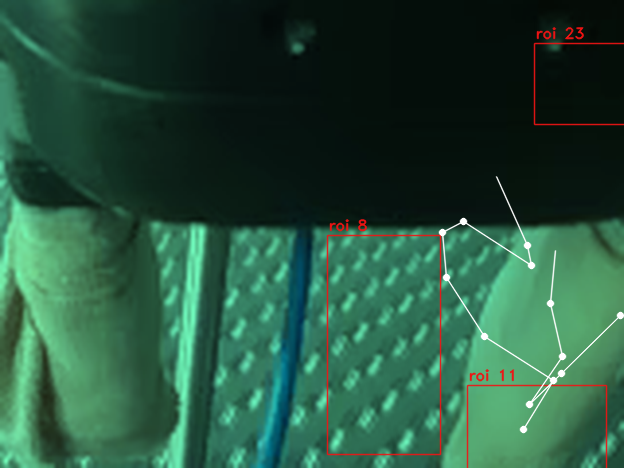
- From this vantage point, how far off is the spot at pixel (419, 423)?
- approx. 33.7 centimeters
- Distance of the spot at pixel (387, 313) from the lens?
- approx. 39.4 centimeters
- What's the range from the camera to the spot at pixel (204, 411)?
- approx. 22.2 centimeters
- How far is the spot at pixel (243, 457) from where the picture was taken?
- approx. 31.0 centimeters
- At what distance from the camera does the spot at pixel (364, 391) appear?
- approx. 34.7 centimeters
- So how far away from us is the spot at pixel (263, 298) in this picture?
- approx. 39.3 centimeters
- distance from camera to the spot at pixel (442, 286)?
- approx. 41.7 centimeters
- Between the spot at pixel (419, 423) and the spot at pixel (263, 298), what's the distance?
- approx. 8.0 centimeters
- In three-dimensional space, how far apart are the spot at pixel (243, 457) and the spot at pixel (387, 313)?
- approx. 10.0 centimeters
